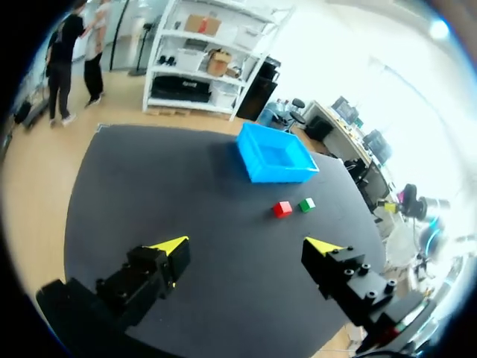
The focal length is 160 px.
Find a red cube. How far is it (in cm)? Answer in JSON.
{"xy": [282, 209], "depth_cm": 35.3}
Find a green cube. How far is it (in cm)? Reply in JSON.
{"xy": [307, 205], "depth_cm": 40.8}
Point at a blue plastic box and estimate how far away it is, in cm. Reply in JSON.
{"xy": [276, 156], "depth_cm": 51.4}
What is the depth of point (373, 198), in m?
1.49
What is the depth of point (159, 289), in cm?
5.5
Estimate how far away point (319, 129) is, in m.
2.69
